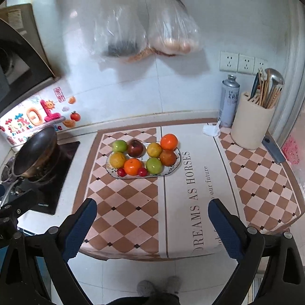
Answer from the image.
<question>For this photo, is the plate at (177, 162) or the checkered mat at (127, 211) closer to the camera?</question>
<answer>The checkered mat.</answer>
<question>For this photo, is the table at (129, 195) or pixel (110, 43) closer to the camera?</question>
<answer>Pixel (110, 43).</answer>
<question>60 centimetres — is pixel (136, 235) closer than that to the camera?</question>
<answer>Yep.</answer>
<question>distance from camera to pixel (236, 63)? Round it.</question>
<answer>46 centimetres.</answer>
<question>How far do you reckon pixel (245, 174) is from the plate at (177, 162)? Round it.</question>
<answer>26 centimetres.</answer>
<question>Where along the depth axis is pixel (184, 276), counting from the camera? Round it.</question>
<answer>76 centimetres.</answer>
